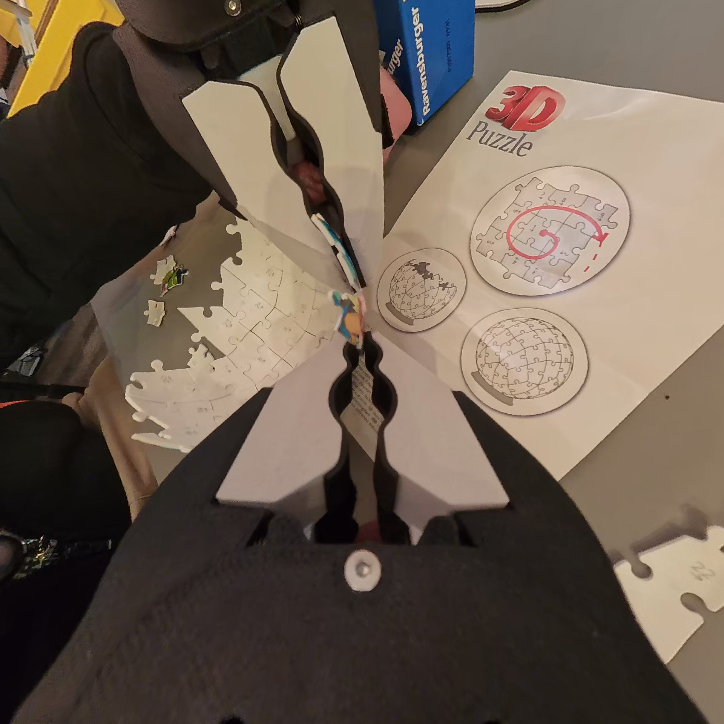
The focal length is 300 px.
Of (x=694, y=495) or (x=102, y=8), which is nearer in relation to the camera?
(x=694, y=495)

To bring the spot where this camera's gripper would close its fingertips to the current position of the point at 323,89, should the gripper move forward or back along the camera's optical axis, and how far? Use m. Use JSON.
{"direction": "back", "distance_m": 0.042}

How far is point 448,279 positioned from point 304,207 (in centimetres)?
8.3

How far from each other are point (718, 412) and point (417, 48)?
0.654ft

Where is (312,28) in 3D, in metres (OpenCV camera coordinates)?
(-0.018, -0.119, 0.108)

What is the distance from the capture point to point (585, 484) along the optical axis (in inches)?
4.64

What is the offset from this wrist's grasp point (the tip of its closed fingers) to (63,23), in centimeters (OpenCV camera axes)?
(-39.9, -43.7, 25.2)

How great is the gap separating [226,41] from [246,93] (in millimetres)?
19

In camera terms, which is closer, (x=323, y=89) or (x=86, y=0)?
(x=323, y=89)

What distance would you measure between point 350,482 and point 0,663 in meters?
0.236

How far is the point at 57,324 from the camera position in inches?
11.59

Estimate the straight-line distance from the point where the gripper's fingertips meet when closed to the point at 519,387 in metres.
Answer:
0.076

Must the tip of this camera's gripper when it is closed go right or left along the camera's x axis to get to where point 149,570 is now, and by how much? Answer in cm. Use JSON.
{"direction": "left", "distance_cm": 3.7}

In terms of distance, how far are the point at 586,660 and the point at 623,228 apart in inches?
5.96

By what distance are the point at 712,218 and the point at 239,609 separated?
0.188 meters

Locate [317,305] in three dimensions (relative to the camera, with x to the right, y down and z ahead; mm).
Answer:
(-27, -35, 185)

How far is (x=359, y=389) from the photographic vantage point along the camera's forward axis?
0.578 feet

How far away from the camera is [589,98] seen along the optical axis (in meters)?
0.144

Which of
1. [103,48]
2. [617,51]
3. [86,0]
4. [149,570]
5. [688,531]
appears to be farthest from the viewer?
[86,0]

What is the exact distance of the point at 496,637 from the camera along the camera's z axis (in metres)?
0.043

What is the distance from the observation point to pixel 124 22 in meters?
0.110

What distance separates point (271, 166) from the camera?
11.5 cm

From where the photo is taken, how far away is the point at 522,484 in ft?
0.223

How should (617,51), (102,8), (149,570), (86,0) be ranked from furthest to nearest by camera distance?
1. (86,0)
2. (102,8)
3. (617,51)
4. (149,570)

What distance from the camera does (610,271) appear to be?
0.127m

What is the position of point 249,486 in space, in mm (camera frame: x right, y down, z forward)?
(-25, 27, 67)

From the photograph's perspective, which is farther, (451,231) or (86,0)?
(86,0)
